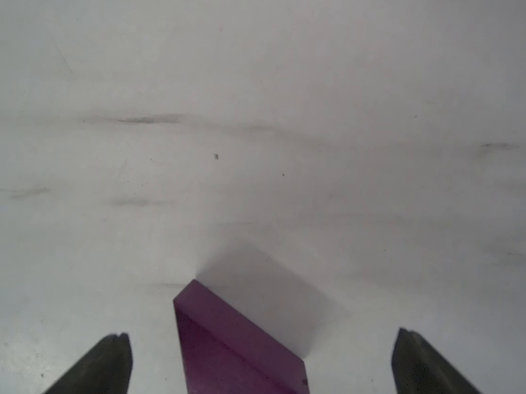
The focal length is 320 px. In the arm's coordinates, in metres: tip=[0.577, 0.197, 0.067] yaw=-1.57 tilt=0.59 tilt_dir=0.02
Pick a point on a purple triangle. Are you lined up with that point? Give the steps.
Purple triangle: pixel (235, 367)
Where the gripper would land: (265, 309)
Offset right in the image ≈ -0.010 m
Offset up in the image ≈ -0.011 m
Image right, in the arm's axes = (cos(yaw), sin(yaw)) = (cos(-1.57), sin(-1.57)) = (0.001, -1.000)
Image up, in the arm's axes = (-sin(yaw), cos(yaw)) = (1.000, 0.001)
Move = offset right × image right + offset up × image up = -0.010 × (0.001, -1.000) + (-0.011) × (1.000, 0.001) = (-0.011, 0.010) m
Target = tip + move = (0.577, 0.197) + (-0.011, 0.010) = (0.566, 0.207) m
Distance to move = √((-0.011)² + 0.010²) = 0.015 m
Lined up (within 0.02 m)? 0.015 < 0.02, so yes
